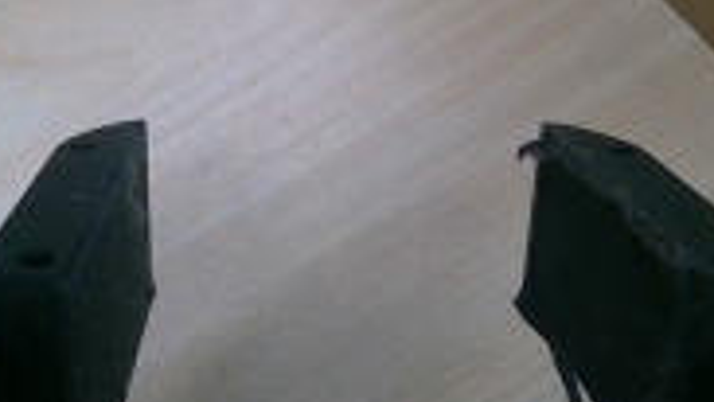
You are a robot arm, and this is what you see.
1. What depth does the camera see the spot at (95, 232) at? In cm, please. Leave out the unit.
7.7
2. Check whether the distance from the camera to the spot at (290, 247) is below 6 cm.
no
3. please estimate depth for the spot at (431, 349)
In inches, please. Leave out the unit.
4.9
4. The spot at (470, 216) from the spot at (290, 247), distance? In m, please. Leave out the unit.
0.029
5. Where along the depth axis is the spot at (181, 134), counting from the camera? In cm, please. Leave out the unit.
13.5
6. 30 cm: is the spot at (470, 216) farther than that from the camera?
no
